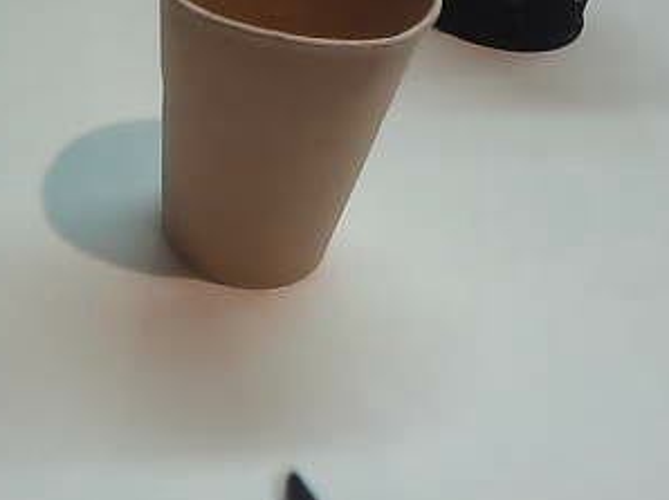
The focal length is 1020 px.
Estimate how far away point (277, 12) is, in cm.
31.2
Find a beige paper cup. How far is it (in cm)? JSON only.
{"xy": [295, 14], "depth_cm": 31.2}
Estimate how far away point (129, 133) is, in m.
0.356
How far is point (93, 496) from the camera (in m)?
0.243
